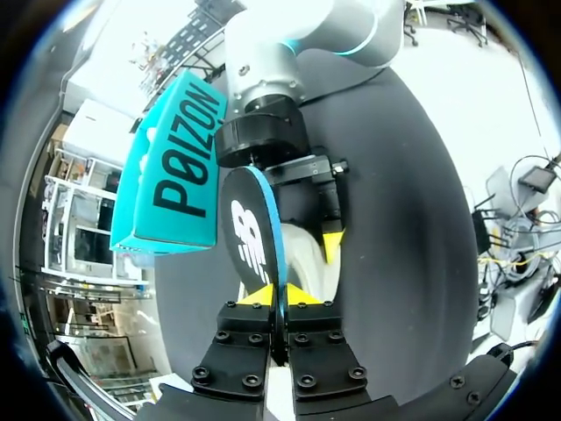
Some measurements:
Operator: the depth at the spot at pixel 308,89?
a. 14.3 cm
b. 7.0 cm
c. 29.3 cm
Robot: c
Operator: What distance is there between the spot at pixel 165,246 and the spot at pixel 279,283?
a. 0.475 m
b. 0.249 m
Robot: b
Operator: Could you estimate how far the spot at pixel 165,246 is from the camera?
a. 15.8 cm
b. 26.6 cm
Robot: b
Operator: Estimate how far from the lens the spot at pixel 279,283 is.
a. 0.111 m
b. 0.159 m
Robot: a
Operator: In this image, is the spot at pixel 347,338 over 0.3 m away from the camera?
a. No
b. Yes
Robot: a
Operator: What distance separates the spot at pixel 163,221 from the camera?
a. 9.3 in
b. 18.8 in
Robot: a
